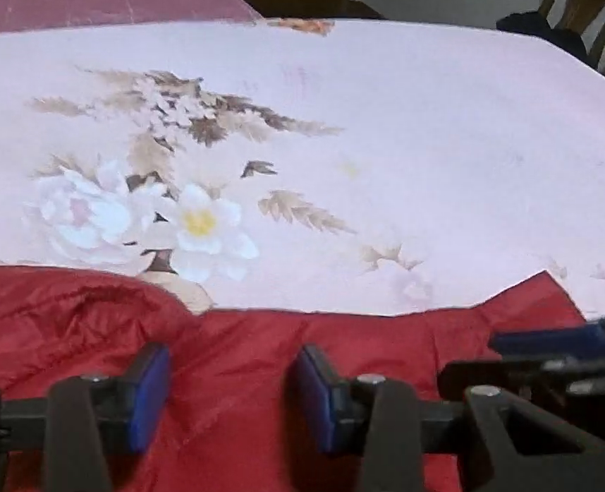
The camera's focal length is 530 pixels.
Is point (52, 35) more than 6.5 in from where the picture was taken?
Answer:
yes
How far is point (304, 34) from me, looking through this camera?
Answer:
47.4 cm
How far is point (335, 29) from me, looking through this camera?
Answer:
50.8 cm
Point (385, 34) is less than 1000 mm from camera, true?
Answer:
yes
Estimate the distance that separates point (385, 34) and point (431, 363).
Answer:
43.9 cm
